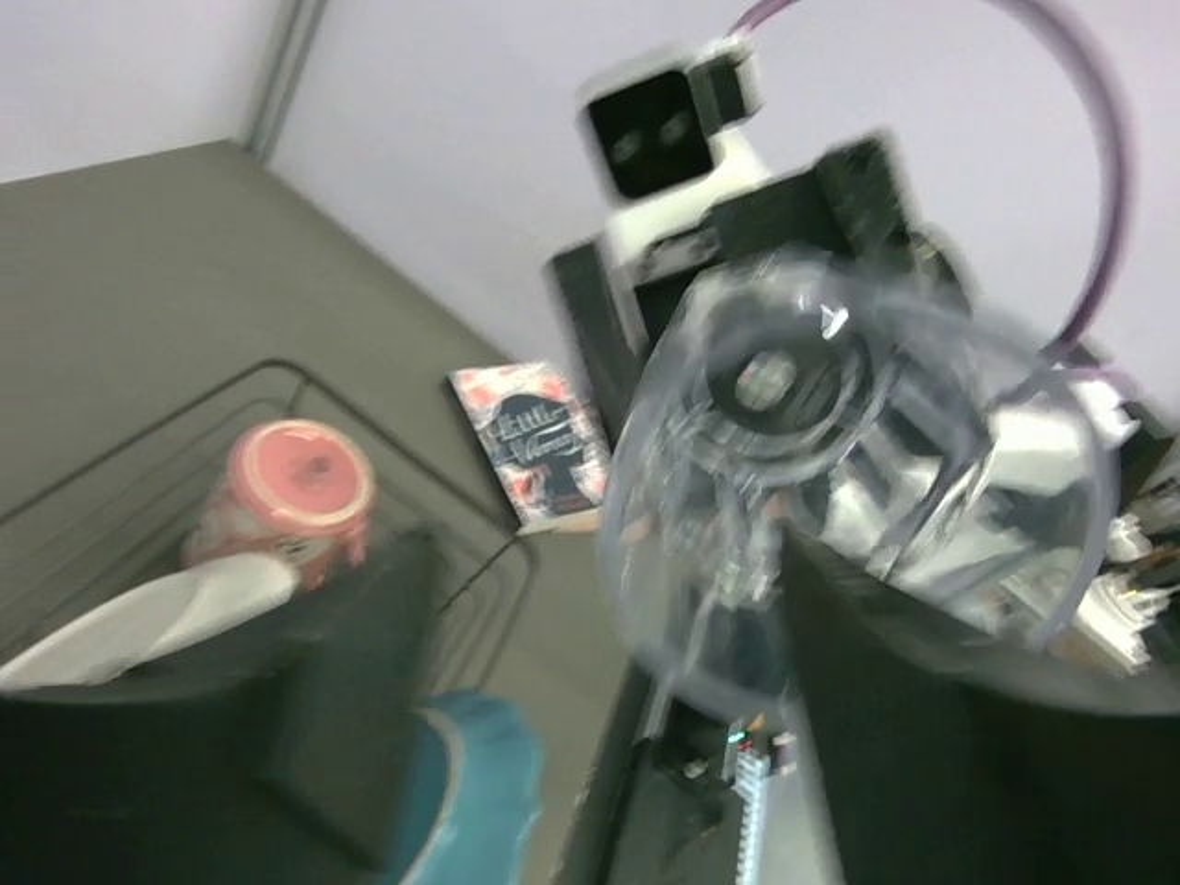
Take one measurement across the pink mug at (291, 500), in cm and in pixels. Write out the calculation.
Physical size: about 8.9 cm
Edge pixels: (216, 486), (368, 515)
Apparent size = sqrt((368 - 216)^2 + (515 - 486)^2) = 155 px
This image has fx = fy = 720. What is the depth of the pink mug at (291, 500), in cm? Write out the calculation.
Depth = focal length * physical size / apparent size = 720 * 8.9 / 155 = 41.3 cm
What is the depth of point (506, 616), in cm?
63.5
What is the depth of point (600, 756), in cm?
60.2
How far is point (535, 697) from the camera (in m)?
0.599
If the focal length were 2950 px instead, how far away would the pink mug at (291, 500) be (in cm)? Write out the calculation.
Depth = focal length * physical size / apparent size = 2950 * 8.9 / 155 = 169.4 cm
